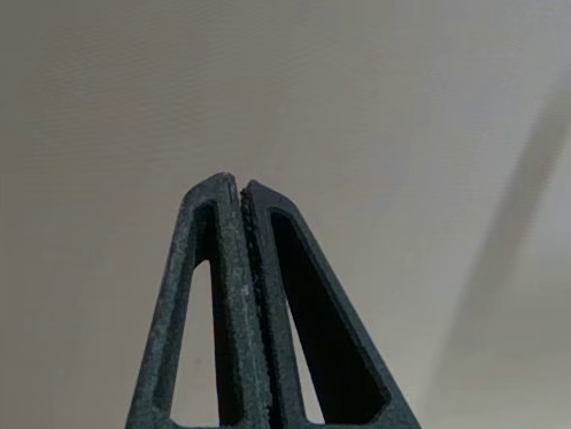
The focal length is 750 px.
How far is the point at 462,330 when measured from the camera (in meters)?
0.718

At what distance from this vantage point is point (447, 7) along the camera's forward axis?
516 millimetres

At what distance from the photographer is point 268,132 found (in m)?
0.560

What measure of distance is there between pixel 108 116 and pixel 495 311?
1.280 ft

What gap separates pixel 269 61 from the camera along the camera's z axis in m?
0.524

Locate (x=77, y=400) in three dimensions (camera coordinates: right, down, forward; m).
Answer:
(-0.210, 0.188, 0.732)

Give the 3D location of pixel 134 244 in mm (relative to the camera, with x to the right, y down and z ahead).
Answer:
(-126, 25, 613)

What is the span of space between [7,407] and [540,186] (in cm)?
53.7

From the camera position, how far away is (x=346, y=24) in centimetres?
51.4

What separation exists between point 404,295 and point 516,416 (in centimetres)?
22.9

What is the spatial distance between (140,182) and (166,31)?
0.126 m

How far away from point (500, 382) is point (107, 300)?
0.394m

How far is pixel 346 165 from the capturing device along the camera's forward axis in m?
0.586

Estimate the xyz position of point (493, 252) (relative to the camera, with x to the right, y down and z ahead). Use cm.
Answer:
(17.0, 3.2, 66.0)

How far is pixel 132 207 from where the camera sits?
0.589m

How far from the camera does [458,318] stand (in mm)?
706

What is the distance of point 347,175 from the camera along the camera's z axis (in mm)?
592

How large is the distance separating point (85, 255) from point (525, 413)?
0.484 m
